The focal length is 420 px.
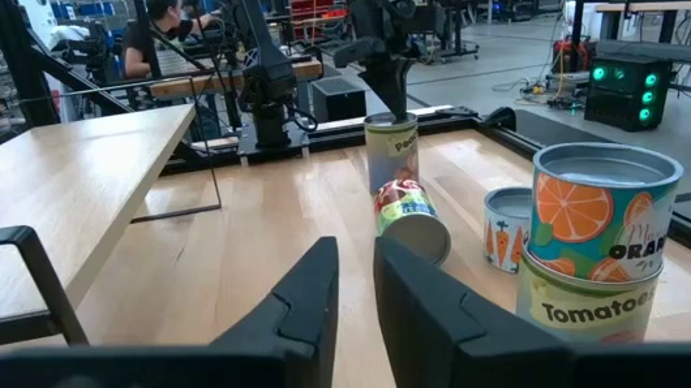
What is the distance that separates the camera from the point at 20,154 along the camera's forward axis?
0.38 m

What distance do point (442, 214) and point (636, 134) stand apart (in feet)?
10.12

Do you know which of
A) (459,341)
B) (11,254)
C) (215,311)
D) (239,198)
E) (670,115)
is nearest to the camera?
(459,341)

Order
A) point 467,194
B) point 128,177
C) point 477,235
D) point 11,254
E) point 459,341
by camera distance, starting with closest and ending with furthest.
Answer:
point 459,341 < point 11,254 < point 128,177 < point 477,235 < point 467,194

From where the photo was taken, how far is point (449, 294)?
0.246 feet

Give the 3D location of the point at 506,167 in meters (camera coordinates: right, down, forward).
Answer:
(0.225, -0.038, 0.607)

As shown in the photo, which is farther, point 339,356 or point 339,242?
point 339,242

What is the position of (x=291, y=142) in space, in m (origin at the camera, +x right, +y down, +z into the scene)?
(-0.096, -0.091, 0.747)

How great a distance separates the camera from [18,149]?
399mm

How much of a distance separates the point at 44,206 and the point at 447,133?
0.65 metres

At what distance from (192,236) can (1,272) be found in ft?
1.09

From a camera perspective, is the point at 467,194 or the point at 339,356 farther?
the point at 467,194

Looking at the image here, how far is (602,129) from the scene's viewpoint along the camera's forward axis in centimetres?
302.4

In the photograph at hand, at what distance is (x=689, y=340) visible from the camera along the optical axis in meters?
0.30

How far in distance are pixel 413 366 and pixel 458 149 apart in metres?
0.65

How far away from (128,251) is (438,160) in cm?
44.6

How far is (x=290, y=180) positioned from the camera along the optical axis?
0.64 meters

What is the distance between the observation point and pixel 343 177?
63.3 cm

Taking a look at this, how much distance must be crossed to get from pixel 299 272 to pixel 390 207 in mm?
320

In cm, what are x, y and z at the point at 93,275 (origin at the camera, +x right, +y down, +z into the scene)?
(-11.8, 3.8, 19.2)

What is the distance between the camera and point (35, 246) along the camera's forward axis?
0.15m

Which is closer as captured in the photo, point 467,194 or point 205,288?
point 205,288

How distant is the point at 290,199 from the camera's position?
577 mm
